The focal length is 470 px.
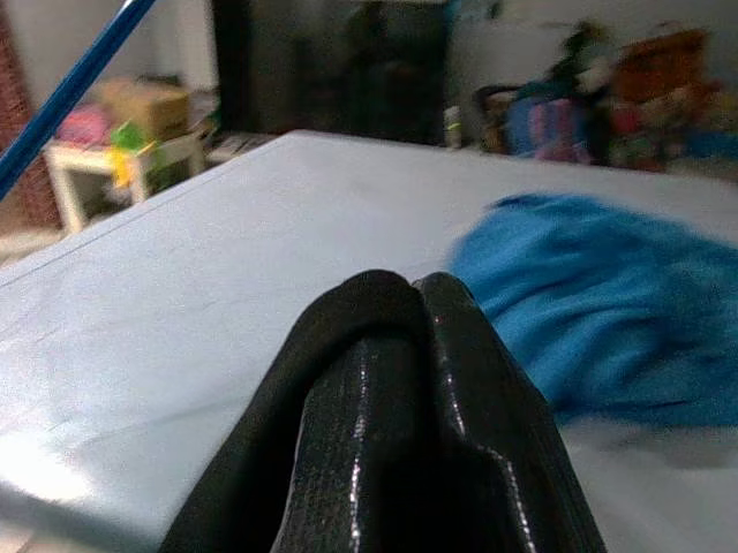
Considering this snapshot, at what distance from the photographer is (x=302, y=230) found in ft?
1.57

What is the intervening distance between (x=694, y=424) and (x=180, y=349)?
0.30 meters

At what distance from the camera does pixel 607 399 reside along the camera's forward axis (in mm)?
234

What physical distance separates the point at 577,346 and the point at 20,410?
29.5 centimetres

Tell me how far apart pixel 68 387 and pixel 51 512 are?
0.08 metres

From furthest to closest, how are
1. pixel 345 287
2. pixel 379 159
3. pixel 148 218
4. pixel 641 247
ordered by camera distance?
pixel 379 159 > pixel 148 218 > pixel 641 247 > pixel 345 287

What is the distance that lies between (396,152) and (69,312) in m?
0.66

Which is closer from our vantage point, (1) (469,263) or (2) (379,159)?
(1) (469,263)

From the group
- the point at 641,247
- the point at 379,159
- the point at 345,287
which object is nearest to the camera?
the point at 345,287

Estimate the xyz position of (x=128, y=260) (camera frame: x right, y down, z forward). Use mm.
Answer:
(-207, -10, 403)

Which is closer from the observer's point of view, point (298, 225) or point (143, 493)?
point (143, 493)

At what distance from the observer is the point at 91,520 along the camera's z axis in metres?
0.20

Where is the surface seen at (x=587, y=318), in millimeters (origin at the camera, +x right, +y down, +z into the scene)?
(116, 25, 248)

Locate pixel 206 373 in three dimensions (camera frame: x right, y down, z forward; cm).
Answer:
(-9.8, 6.1, 28.2)

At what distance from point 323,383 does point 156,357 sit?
0.27 metres

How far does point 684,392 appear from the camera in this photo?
0.802 feet

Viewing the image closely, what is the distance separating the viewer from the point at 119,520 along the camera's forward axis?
7.82 inches

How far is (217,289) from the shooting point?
0.37 meters

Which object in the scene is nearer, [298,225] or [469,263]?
[469,263]

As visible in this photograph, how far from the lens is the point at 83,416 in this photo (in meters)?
0.25

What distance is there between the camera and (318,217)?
0.51m

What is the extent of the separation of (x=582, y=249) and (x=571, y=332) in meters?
0.05

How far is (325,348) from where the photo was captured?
63 millimetres
